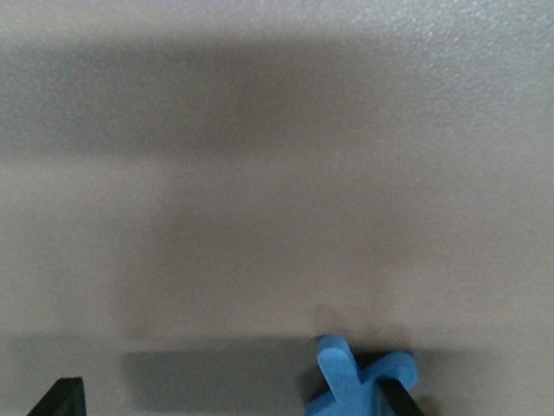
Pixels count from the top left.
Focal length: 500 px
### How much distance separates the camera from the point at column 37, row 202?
14.0 centimetres.

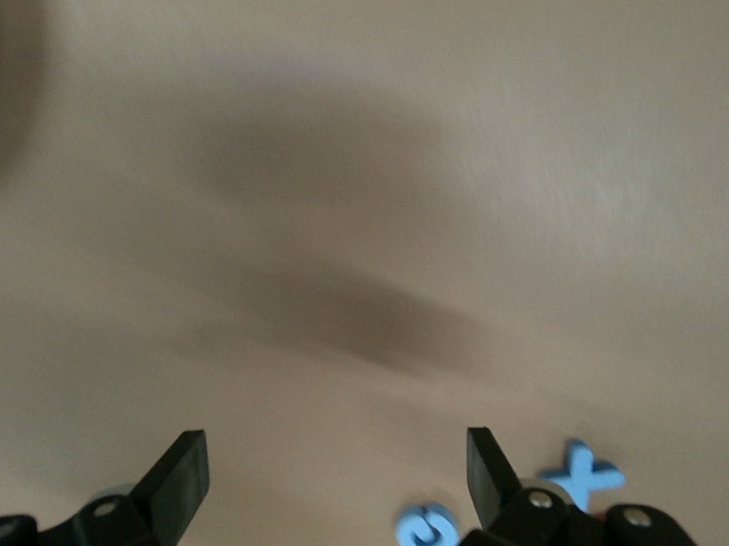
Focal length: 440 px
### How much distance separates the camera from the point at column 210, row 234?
20.8 centimetres.

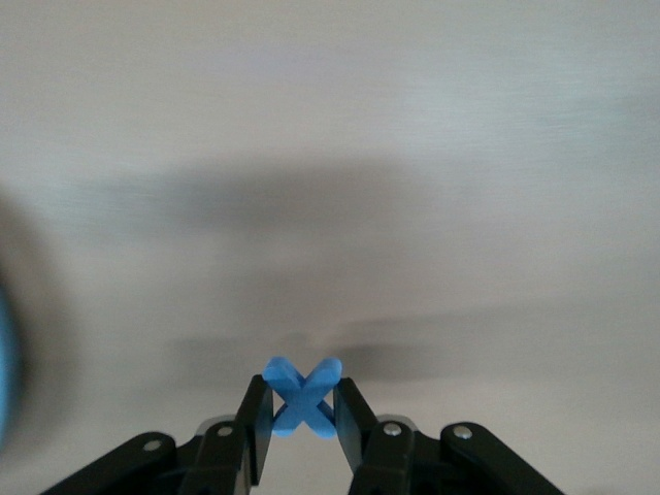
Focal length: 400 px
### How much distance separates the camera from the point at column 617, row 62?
14.6 centimetres.

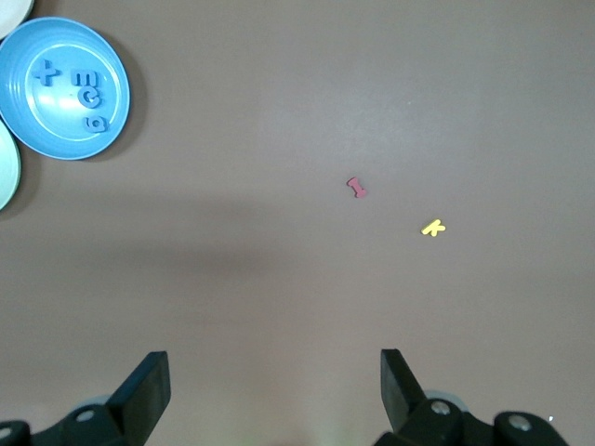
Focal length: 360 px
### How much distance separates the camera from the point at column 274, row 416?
65.5 centimetres.

